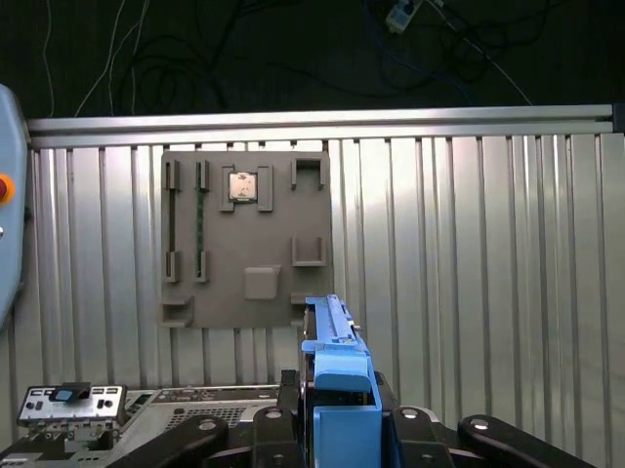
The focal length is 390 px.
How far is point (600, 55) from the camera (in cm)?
136.5
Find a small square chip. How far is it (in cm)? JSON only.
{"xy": [242, 188], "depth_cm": 46.6}
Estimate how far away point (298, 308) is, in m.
0.457
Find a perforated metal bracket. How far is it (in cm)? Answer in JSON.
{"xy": [73, 400], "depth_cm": 34.5}
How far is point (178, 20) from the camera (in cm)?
132.0
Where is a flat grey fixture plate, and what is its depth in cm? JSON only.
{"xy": [245, 283], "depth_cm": 34.0}
